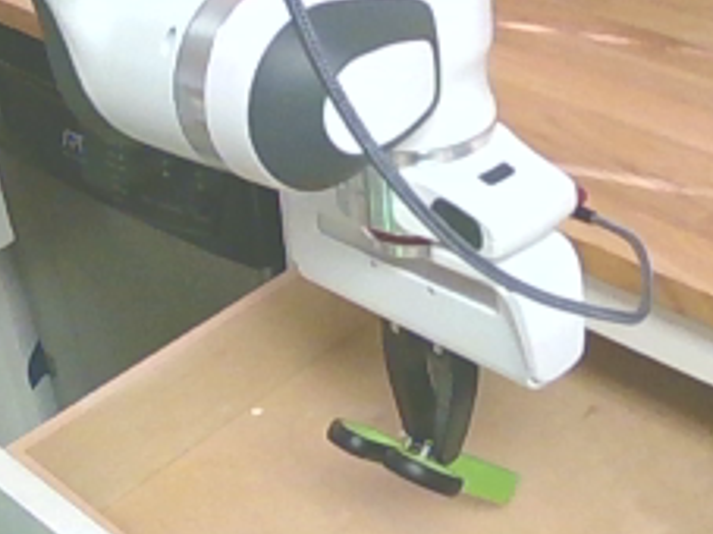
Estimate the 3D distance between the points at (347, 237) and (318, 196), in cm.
2.8
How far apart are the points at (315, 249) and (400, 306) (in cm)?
7.1
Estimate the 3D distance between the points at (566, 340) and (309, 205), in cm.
17.8
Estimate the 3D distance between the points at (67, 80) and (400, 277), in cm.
20.6
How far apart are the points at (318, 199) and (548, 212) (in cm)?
15.6
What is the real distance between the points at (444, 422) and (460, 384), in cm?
2.6
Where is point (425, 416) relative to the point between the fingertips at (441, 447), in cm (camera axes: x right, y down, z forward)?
-0.9, -2.1, -1.1
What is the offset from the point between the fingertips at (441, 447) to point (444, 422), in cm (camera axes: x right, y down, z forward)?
0.2, -2.1, -3.2
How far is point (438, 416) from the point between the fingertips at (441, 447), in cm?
3.9
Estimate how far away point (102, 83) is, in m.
0.56
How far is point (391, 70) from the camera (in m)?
0.53
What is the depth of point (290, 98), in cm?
50.5
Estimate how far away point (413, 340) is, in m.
0.70
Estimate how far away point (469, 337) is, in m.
0.65
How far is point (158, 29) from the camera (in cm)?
54.0
